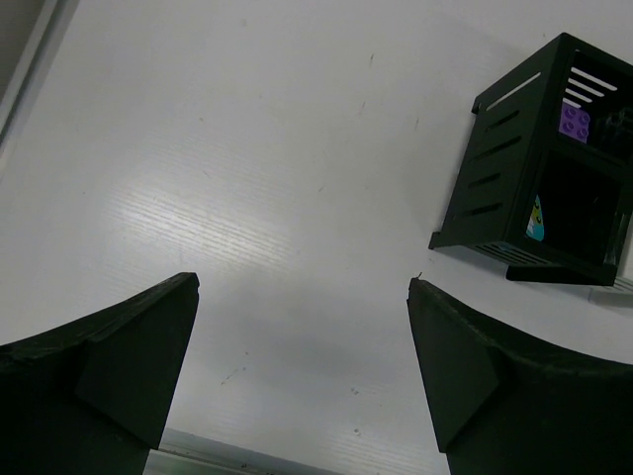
What about the purple lego, within 22 cm of the jaw tips?

no

